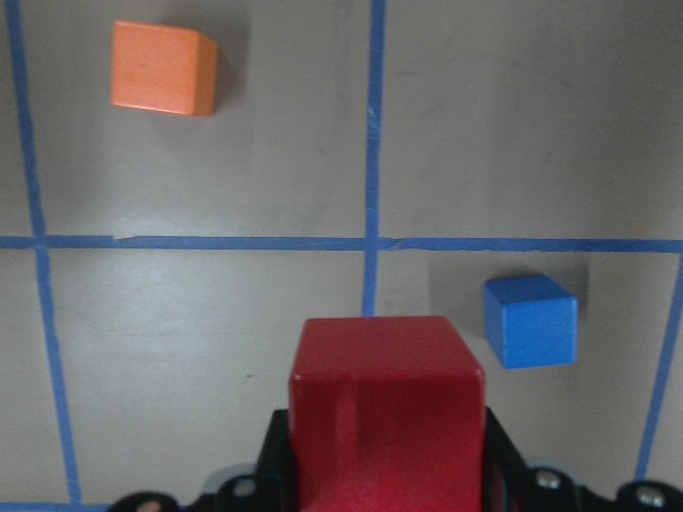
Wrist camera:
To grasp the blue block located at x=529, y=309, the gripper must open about 63 mm.
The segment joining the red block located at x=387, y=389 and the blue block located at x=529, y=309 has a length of 226 mm.
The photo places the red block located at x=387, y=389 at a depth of 129 mm.
